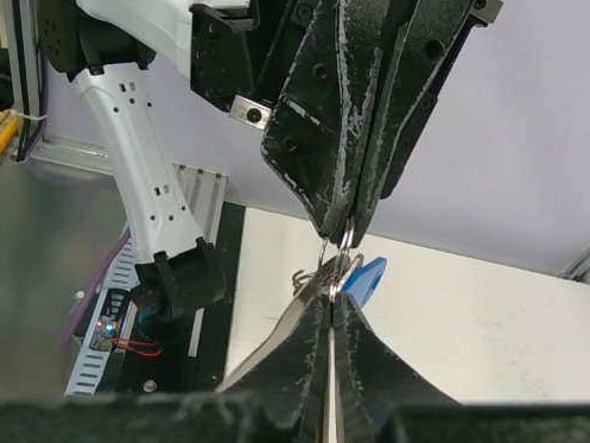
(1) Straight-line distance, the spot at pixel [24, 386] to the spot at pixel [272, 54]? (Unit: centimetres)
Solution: approx 48.4 cm
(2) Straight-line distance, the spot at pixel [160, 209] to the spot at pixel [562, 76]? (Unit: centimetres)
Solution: approx 58.5 cm
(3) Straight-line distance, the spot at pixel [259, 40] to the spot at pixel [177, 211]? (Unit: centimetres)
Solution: approx 27.4 cm
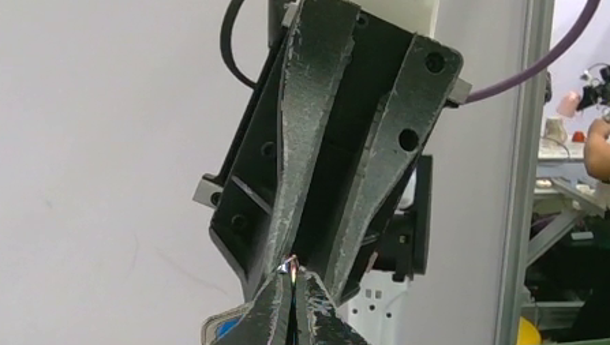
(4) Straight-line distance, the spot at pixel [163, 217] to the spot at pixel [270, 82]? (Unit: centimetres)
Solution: approx 62.0 cm
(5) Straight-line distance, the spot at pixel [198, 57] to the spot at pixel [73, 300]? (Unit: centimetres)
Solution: approx 39.2 cm
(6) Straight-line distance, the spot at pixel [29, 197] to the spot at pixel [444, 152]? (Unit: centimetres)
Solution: approx 56.5 cm
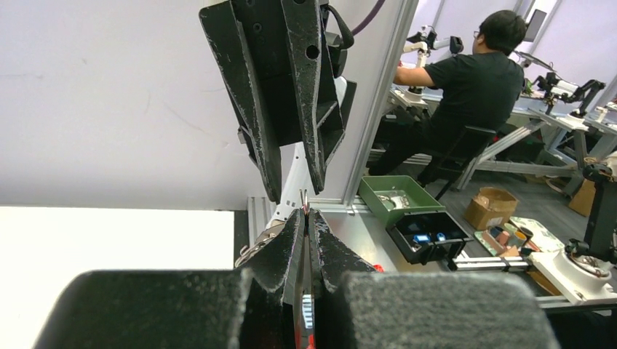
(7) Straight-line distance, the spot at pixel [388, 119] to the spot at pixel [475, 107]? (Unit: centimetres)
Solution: approx 80.3 cm
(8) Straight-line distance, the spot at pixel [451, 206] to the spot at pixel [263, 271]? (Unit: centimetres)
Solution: approx 285.2 cm
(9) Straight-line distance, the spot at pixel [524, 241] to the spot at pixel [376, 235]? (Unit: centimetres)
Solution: approx 201.6 cm
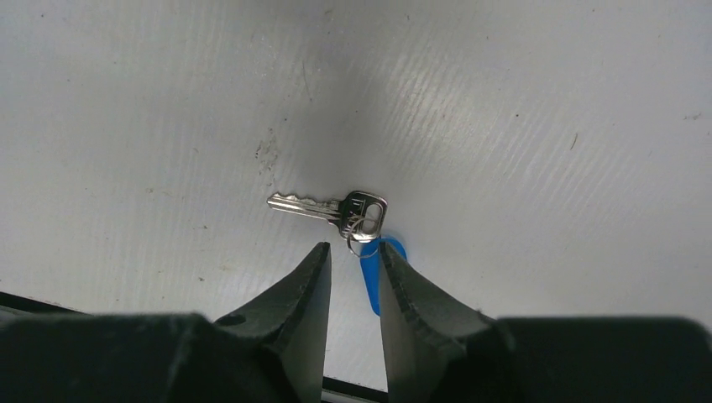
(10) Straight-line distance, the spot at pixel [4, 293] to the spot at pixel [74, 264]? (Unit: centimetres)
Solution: approx 4.2 cm
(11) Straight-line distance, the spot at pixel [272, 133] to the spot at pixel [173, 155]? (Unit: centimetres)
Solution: approx 4.4 cm
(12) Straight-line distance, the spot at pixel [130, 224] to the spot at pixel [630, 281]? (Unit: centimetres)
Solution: approx 25.4 cm
